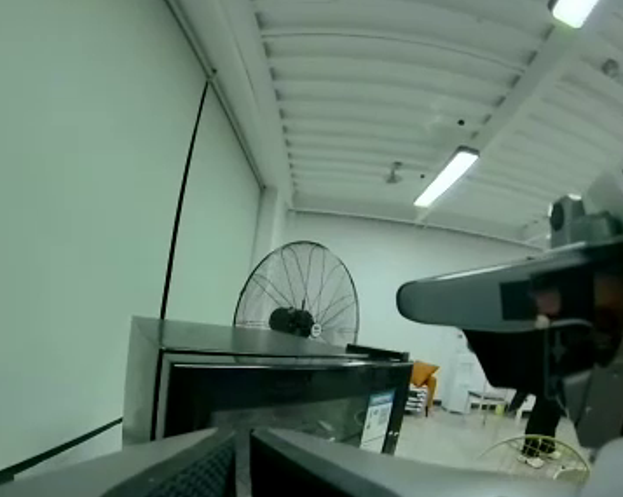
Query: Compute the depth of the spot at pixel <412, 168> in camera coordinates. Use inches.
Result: It's 124.8 inches away.
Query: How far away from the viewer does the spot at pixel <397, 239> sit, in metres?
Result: 4.156 metres or so.
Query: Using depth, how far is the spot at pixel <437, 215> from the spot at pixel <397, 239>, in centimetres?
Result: Around 71.9 centimetres.
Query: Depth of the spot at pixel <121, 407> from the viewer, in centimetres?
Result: I'd estimate 82.8 centimetres.
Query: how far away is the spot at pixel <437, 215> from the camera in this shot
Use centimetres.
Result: Its depth is about 408.0 centimetres.
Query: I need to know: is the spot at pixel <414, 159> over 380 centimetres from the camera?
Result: No.
